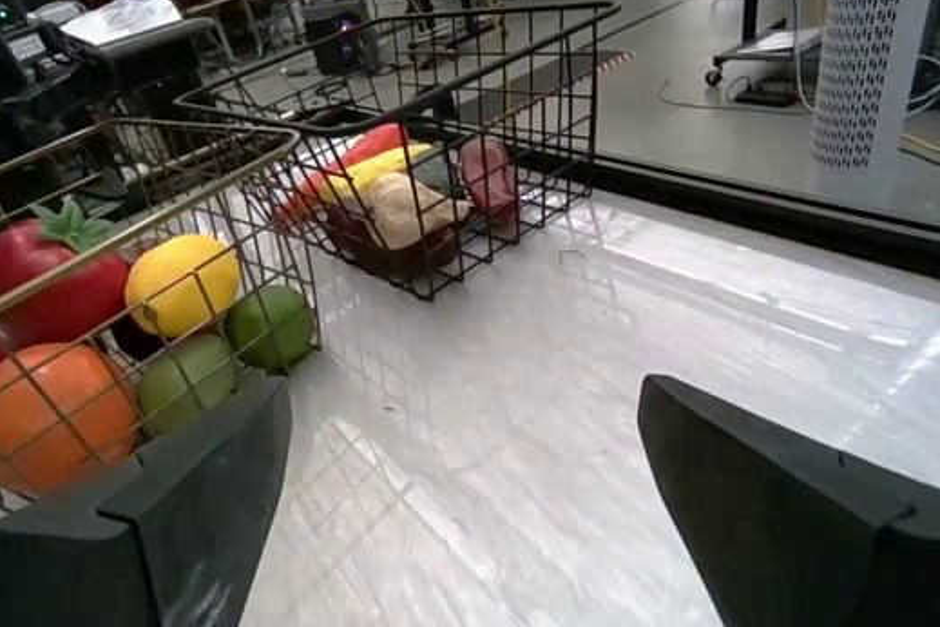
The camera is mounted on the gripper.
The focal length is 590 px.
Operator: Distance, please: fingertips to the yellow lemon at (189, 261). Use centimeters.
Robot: approx. 24 cm
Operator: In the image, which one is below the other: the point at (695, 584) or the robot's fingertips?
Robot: the point at (695, 584)
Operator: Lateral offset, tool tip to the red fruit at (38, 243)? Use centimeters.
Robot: left 20 cm
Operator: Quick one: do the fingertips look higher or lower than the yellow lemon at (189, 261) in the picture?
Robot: lower
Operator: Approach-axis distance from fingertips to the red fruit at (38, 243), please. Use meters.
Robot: approx. 0.19 m
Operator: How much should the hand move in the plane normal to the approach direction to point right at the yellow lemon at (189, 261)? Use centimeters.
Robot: left 13 cm; down 3 cm
